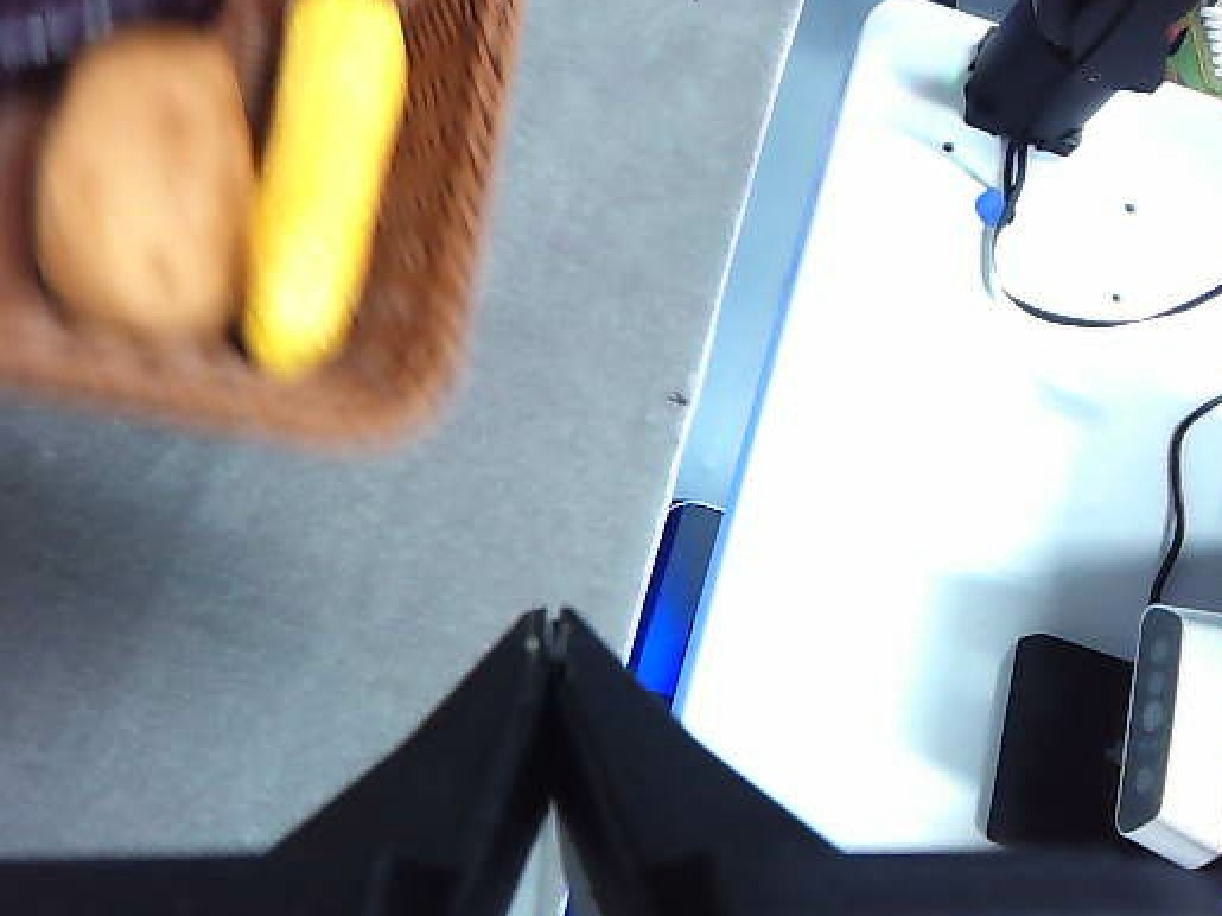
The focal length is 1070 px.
**Question:** What depth would a depth sensor at the camera report for the yellow corn cob?
**Answer:** approx. 35.4 centimetres

**Question:** The potato, length end to end?
**Answer:** approx. 9.9 centimetres

**Question:** Find the distance between the purple eggplant @ x=17, y=20 and the camera.
**Answer:** approx. 34.1 centimetres

**Question:** If you measured straight from the purple eggplant @ x=17, y=20 to the yellow corn cob @ x=338, y=98 with a ruler, what would you get?
**Answer:** approx. 10.1 centimetres

